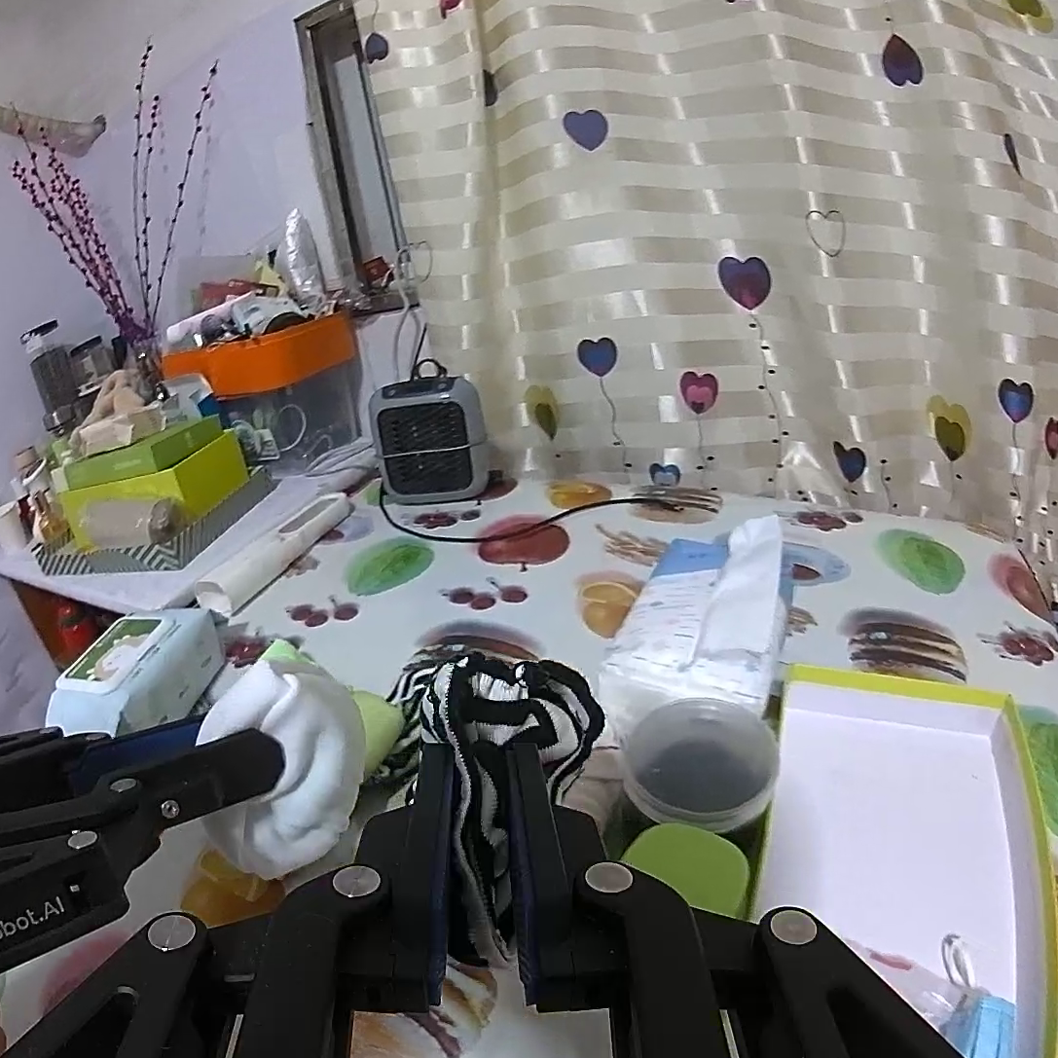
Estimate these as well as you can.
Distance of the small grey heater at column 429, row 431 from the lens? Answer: 59.4cm, roughly.
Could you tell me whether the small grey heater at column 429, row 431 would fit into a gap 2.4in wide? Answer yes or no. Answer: no
